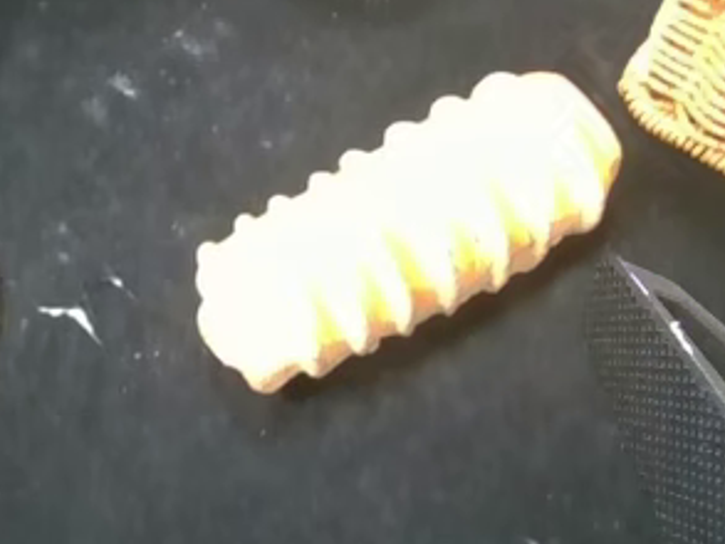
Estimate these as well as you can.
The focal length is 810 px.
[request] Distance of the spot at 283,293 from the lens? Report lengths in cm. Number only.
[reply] 24.4
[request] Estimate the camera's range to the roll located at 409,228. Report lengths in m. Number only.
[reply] 0.253
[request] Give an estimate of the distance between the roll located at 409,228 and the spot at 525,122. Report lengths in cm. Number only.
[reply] 5.5
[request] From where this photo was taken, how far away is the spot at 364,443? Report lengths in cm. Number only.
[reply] 25.5
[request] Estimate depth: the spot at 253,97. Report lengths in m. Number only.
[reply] 0.324
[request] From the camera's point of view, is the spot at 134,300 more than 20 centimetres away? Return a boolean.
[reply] true
